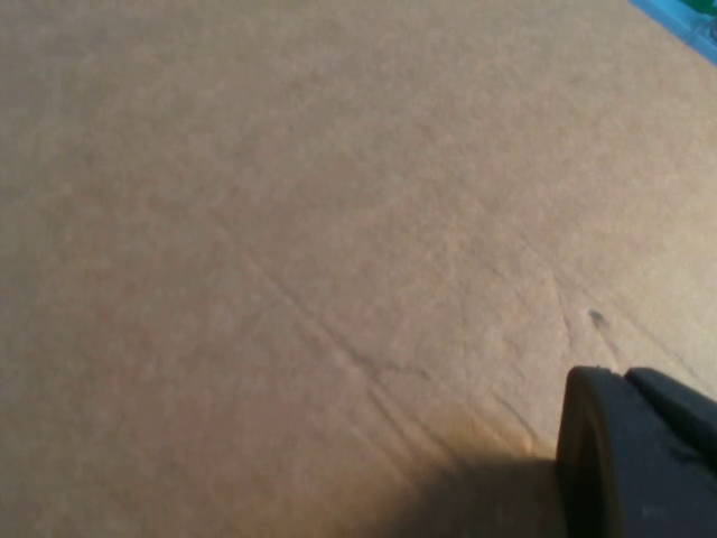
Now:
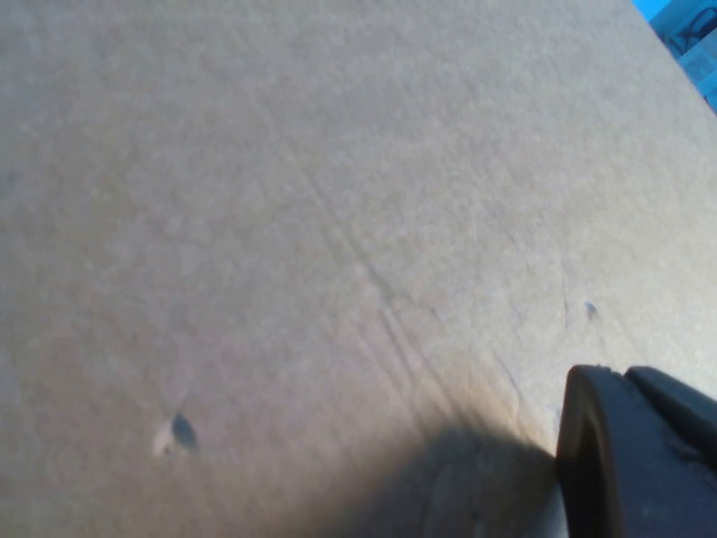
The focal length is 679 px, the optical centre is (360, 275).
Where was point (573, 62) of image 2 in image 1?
[532, 63]
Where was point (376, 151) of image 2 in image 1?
[338, 230]
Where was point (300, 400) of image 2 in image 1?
[300, 507]
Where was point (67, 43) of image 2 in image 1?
[23, 231]
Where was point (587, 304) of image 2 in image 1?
[591, 313]
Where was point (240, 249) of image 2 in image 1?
[216, 374]
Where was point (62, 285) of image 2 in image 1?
[54, 464]
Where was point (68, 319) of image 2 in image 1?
[65, 495]
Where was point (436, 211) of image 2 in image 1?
[410, 269]
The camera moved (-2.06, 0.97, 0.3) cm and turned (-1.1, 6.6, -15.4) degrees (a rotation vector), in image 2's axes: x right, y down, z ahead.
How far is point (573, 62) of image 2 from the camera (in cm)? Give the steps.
In image 1: (532, 63)
Lens distortion: small
With the camera's turn undone = (532, 63) rotated by (1.1, -6.6, 15.4) degrees = (503, 97)
Shift in x = 503 − 573 = -70 px
Pixels from centre = 503 − 360 = 143 px
Depth = (focal length × move right − pixels from centre × move ahead) ÷ shift = (679 × (-2.06) − 143 × 0.3) ÷ (-70) = (-1398.74 − 42.9) ÷ (-70) = -1441.64 ÷ (-70) = 20.6 cm
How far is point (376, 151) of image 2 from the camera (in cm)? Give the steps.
In image 1: (338, 230)
Lens distortion: small
With the camera's turn undone = (338, 230) rotated by (1.1, -6.6, 15.4) degrees = (275, 202)
Shift in x = 275 − 376 = -101 px
Pixels from centre = 275 − 360 = -85 px
Depth = (focal length × move right − pixels from centre × move ahead) ÷ shift = (679 × (-2.06) − (-85) × 0.3) ÷ (-101) = (-1398.74 − (-25.5)) ÷ (-101) = -1373.24 ÷ (-101) = 13.6 cm
